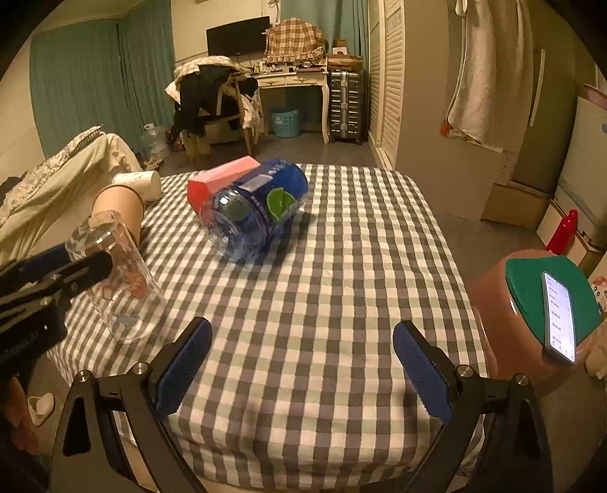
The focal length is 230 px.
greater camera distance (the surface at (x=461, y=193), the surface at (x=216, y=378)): the surface at (x=461, y=193)
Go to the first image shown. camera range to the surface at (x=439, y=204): 109.6cm
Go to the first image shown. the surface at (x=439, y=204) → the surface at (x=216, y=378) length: 129.6cm
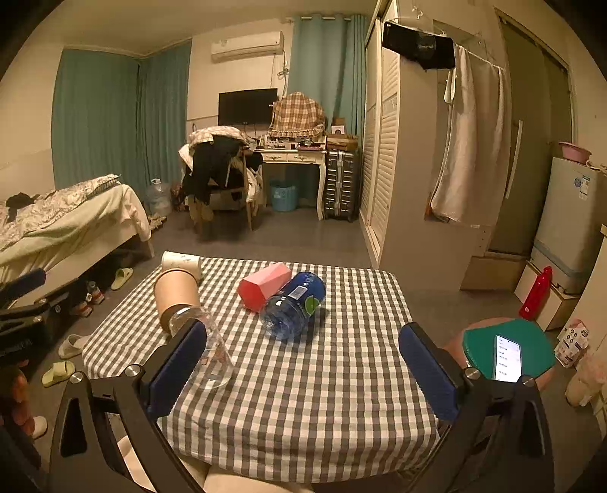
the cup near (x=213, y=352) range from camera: 24.8cm
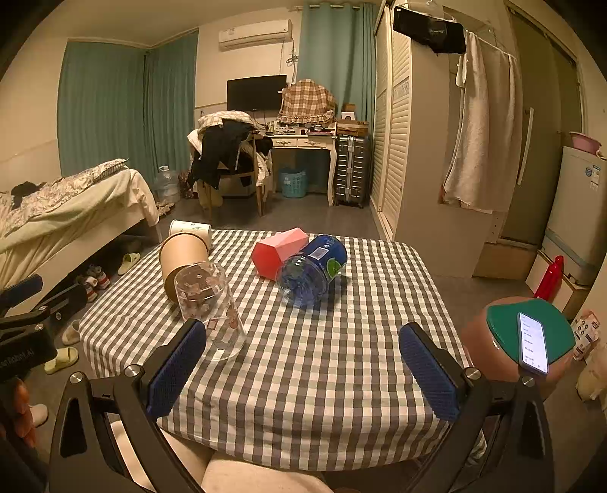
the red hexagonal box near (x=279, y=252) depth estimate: 35.4cm
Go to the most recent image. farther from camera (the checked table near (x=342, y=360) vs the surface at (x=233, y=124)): the surface at (x=233, y=124)
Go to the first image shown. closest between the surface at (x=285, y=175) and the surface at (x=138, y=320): the surface at (x=138, y=320)
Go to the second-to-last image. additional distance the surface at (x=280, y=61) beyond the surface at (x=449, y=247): 85.1cm
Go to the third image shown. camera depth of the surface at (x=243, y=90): 219.1cm
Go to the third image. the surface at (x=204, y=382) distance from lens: 20.9cm
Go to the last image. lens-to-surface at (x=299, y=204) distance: 237.3cm
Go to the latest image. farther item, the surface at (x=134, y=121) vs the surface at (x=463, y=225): the surface at (x=134, y=121)
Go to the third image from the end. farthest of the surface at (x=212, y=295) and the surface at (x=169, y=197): the surface at (x=169, y=197)
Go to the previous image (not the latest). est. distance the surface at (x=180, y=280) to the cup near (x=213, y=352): 15.9cm
